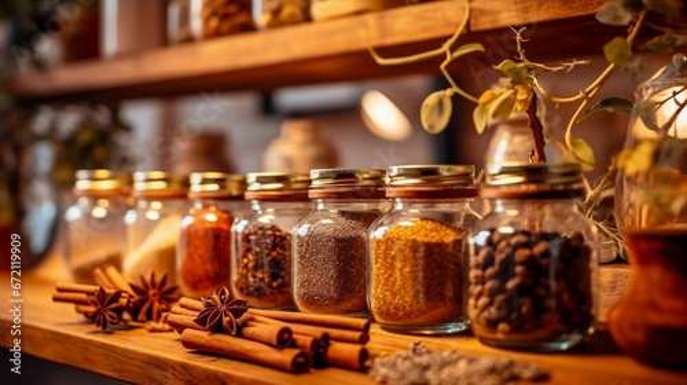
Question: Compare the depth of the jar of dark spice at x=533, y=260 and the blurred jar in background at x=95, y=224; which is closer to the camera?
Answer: jar of dark spice

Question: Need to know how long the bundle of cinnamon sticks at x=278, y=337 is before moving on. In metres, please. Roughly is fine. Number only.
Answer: 0.10

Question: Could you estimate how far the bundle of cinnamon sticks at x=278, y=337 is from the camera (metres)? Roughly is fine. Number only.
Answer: 0.68

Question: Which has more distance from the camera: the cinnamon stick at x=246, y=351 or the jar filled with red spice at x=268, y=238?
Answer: jar filled with red spice

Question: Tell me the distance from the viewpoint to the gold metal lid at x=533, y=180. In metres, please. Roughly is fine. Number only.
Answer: 0.67

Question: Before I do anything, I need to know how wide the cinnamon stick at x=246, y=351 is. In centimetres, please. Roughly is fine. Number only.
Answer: 1

